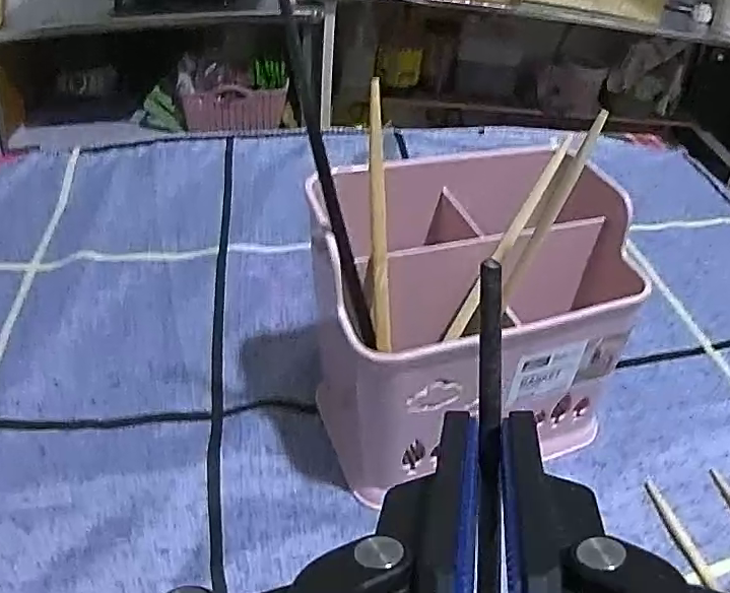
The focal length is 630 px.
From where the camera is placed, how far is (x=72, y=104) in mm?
1246

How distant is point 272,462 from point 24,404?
16.5 cm

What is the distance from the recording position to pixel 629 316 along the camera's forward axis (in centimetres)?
27.6

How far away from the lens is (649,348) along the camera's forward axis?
392 millimetres

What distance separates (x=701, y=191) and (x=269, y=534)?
0.53 meters

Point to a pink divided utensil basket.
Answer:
(471,371)

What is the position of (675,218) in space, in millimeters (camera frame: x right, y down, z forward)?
(285, -71, 522)

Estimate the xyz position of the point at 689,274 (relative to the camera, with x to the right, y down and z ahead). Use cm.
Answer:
(26.2, -1.6, 45.8)

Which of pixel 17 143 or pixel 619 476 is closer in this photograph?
pixel 619 476

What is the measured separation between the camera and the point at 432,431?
28.0cm

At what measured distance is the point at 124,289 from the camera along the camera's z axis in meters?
0.42

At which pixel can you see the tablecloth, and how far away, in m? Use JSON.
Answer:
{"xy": [95, 371], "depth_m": 0.365}

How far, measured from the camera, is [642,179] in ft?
1.89

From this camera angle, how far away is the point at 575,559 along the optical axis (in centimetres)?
7.5

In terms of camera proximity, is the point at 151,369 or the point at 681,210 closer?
the point at 151,369

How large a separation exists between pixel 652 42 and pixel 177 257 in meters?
1.32

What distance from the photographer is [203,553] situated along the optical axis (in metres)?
0.28

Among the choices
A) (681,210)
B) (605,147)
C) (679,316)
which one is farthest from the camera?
(605,147)

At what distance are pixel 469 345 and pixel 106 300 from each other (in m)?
0.28
